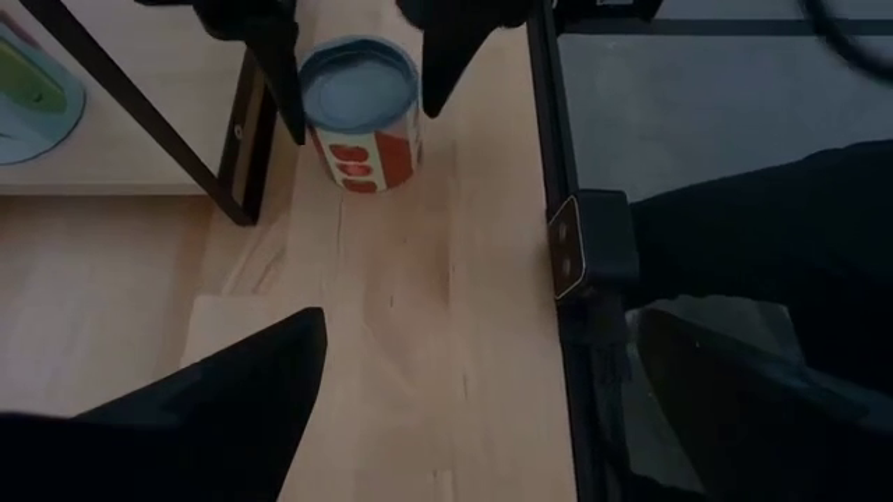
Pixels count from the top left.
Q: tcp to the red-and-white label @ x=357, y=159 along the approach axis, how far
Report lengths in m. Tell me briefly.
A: The gripper's remaining advance to be level with the red-and-white label @ x=357, y=159 is 0.143 m.
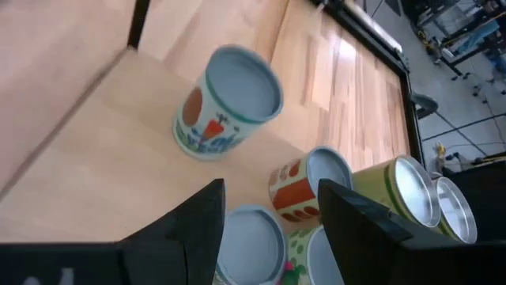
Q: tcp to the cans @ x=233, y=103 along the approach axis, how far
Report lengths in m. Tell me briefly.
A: The gripper's remaining advance to be level with the cans @ x=233, y=103 is 0.084 m.
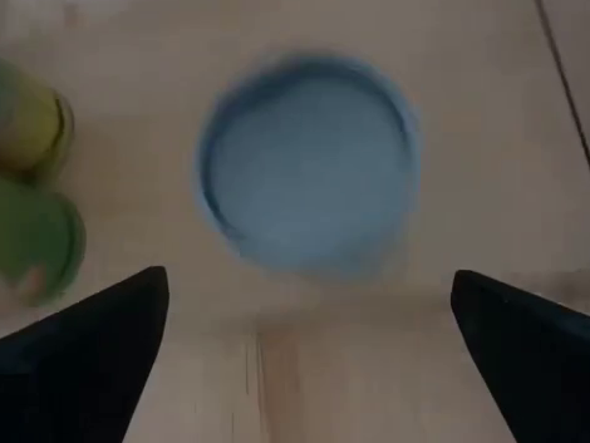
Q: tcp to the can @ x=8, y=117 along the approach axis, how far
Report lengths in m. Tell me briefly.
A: The gripper's remaining advance to be level with the can @ x=8, y=117 is 0.110 m.
